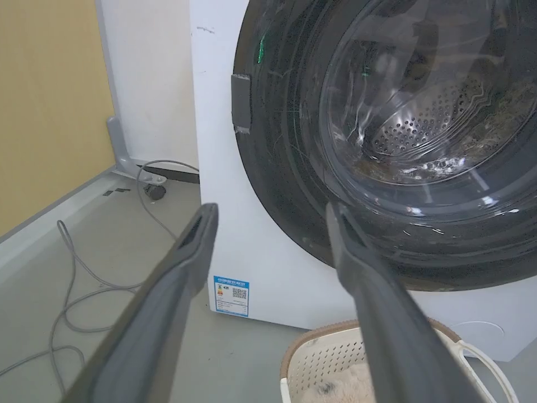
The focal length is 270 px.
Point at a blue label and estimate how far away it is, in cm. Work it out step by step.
Location: (231, 294)
Edges: (215, 293), (248, 299)
Apparent span = √((248 − 215)² + (299 − 293)²) = 34 px
Real span ≈ 6.8 cm
Distance = focal length × real span / apparent span = 270 × 6.8 / 34 = 54.0 cm
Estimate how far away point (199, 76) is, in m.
0.32
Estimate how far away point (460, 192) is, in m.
0.39
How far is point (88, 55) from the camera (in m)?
0.77
